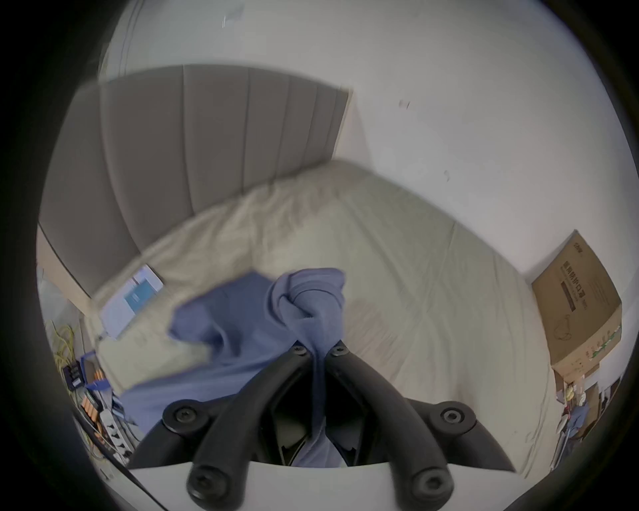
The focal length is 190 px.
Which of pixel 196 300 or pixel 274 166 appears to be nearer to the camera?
pixel 196 300

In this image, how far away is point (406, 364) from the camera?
0.273 metres

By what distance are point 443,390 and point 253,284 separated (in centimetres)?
40.3

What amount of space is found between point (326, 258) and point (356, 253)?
8.0 cm

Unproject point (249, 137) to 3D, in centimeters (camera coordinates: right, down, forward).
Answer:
(-18.1, -30.5, 40.2)

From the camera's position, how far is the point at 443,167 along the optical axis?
28.61 inches

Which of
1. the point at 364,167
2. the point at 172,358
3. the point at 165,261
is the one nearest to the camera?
the point at 172,358

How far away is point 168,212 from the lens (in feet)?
1.021

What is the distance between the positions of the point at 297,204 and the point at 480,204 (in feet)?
2.984

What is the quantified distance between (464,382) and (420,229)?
503 millimetres

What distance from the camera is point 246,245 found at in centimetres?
36.8

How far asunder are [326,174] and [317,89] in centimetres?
33.9

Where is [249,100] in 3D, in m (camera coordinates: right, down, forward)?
(-0.166, -0.364, 0.323)

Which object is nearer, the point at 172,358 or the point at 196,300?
the point at 172,358

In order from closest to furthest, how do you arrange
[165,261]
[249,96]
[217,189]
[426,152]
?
[165,261] → [249,96] → [217,189] → [426,152]

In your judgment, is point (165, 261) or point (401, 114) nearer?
point (165, 261)

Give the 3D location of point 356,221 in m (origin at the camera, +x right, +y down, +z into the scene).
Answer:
(0.105, -0.100, 0.524)

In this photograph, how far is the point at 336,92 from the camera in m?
0.584

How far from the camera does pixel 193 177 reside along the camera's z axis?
1.077 feet

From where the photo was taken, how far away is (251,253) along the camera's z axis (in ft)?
1.169

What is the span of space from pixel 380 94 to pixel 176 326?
1104 mm

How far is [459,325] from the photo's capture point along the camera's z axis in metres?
0.353

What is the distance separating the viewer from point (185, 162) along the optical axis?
0.948 ft
